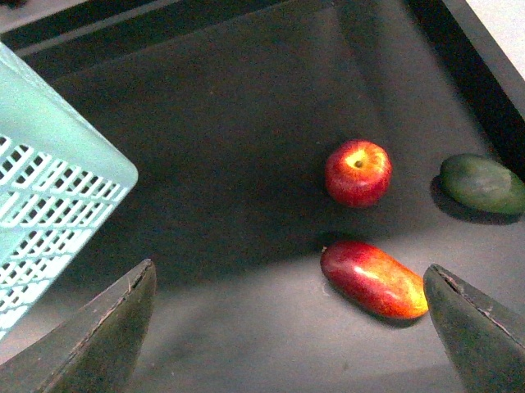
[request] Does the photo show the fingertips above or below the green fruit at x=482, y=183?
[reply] Below
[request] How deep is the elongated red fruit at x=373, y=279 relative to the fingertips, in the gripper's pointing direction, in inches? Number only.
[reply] 7.0
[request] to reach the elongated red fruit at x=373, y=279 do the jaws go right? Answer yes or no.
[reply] Yes
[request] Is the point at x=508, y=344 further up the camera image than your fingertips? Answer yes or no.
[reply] No
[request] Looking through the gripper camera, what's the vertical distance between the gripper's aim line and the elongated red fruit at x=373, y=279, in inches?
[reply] down 6.8
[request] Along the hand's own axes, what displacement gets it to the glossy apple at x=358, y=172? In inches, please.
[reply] right 4.1; down 3.6; forward 10.6
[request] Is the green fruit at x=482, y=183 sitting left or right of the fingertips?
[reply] right
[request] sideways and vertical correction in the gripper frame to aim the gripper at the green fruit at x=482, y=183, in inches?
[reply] right 9.2; down 3.7
